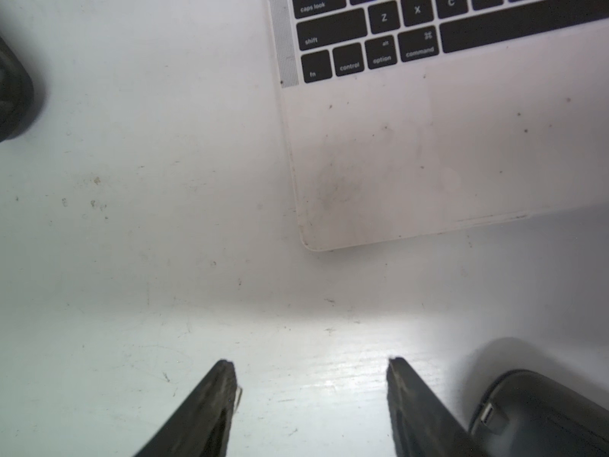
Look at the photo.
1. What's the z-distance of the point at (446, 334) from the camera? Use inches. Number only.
5.8
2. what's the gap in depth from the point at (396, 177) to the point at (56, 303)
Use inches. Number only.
1.3
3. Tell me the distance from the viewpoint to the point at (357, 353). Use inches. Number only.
6.1
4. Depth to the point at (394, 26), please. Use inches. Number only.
5.7
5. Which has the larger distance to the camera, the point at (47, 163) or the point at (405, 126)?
point at (47, 163)
